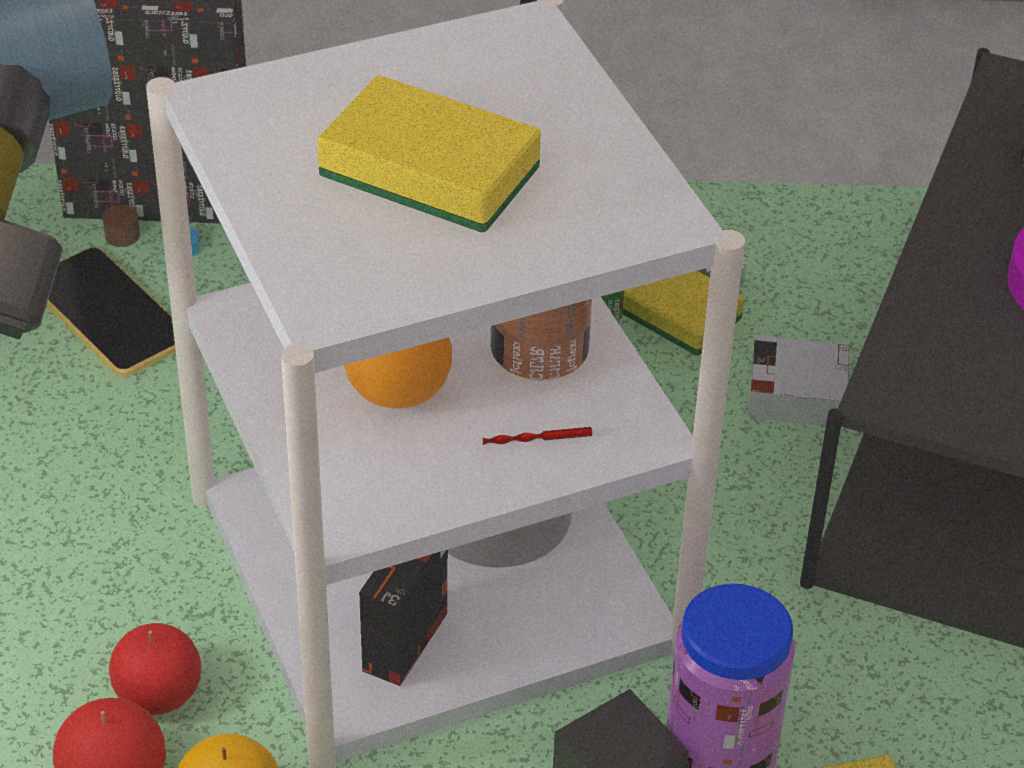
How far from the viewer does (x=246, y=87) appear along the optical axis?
4.704ft

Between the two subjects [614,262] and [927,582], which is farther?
[927,582]

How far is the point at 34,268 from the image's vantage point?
137.1 centimetres

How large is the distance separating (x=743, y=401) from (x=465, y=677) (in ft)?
1.184

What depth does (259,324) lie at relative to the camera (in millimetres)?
1543

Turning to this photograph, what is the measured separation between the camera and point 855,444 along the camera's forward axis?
175.1cm

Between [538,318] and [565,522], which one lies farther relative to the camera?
[565,522]

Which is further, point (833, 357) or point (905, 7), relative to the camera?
point (905, 7)

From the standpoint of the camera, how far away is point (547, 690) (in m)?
1.569

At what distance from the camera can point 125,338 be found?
1.807m

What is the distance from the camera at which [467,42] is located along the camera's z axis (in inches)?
57.99

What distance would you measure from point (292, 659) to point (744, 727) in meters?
0.325

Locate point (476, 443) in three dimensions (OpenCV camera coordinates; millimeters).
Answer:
(-23, 38, 1466)

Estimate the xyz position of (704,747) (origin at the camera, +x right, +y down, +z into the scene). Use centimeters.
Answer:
(12.3, 23.2, 145.9)

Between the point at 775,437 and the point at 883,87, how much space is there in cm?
150.6

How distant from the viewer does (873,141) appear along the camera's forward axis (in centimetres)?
307.1

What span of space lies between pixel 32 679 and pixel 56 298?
1.259 feet
